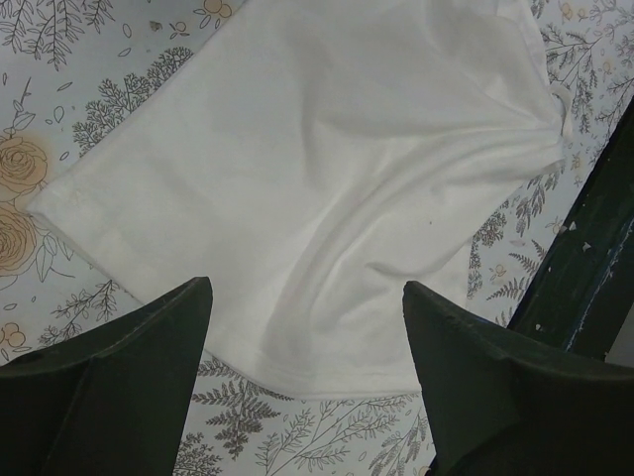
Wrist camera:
From the camera, how far is the surface at (305, 352)?
1: 115 centimetres 2: 54 centimetres 3: 26 centimetres 4: 245 centimetres
Answer: 3
Need the farther of the surface at (191, 455) and the surface at (48, 63) from the camera.
1: the surface at (48, 63) 2: the surface at (191, 455)
Answer: 2
Find the distance between the surface at (369, 55) and the camera.
1: 54 centimetres 2: 18 centimetres 3: 38 centimetres 4: 26 centimetres
Answer: 4
Is the surface at (327, 321) less than 60 centimetres away from where the picture was taken?
1: No 2: Yes
Answer: 2
nearer the camera? the surface at (603, 155) or the surface at (272, 367)
1: the surface at (603, 155) 2: the surface at (272, 367)
Answer: 2
What is the true 3D distance from the surface at (305, 352) to the surface at (48, 63)?
1: 22 centimetres 2: 38 centimetres
Answer: 1
how far the surface at (369, 55) from the surface at (191, 455)
1: 28 centimetres 2: 16 centimetres 3: 51 centimetres 4: 90 centimetres
Answer: 1
